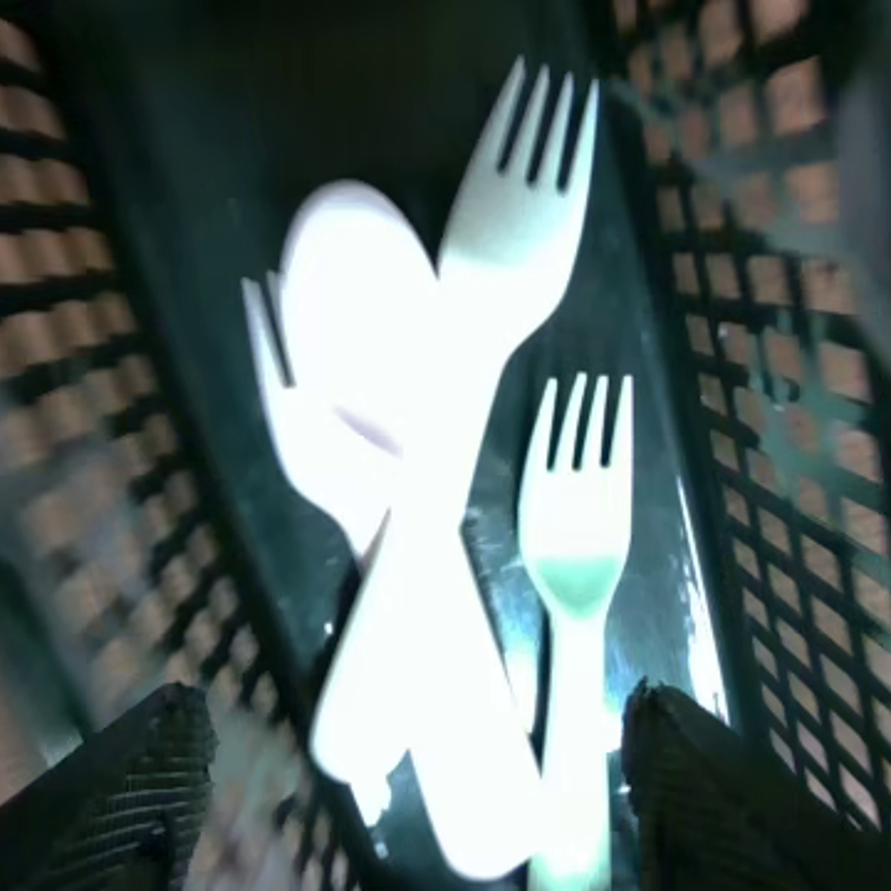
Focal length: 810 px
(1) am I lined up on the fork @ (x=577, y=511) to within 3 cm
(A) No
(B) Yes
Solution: A
